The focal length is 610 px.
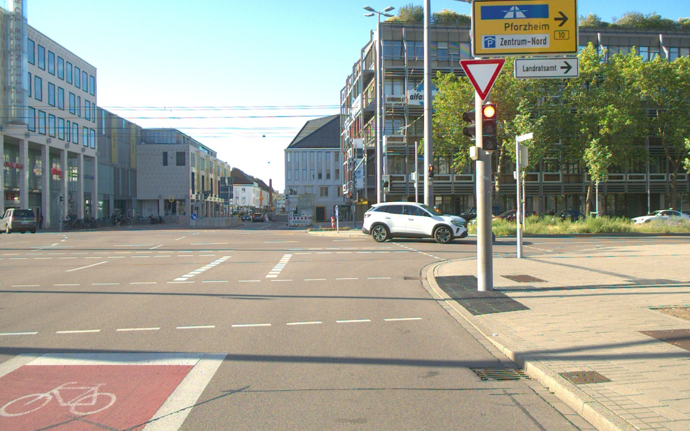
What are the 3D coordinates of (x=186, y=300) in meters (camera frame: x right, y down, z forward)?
(-2.60, 1.32, 10.13)

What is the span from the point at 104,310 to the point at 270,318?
2564 mm

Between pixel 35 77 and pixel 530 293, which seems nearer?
pixel 530 293

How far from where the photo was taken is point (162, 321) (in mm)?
8294

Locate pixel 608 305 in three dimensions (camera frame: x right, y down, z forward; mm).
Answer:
(3886, 1264, 9010)

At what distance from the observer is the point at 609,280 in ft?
39.9

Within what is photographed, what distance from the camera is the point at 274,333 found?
752 centimetres

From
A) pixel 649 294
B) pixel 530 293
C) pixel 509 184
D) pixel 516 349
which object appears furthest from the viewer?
pixel 509 184

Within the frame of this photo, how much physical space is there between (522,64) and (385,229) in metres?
15.3

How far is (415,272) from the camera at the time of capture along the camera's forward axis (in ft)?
47.6

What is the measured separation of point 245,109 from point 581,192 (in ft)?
168

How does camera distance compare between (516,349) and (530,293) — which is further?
(530,293)

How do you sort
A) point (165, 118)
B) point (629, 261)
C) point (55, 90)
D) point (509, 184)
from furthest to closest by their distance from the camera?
point (55, 90)
point (509, 184)
point (165, 118)
point (629, 261)

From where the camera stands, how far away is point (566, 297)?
9.94m

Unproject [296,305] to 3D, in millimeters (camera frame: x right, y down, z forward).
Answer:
(-755, 1346, 9675)

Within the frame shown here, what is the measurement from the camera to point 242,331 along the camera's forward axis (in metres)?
7.72

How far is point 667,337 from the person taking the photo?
683 centimetres

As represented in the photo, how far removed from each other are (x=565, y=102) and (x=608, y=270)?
59.5m

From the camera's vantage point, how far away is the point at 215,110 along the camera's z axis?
33668 millimetres

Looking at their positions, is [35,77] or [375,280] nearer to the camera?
[375,280]

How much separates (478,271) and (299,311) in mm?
6502

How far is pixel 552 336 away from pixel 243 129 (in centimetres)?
2816

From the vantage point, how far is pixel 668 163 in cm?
6888
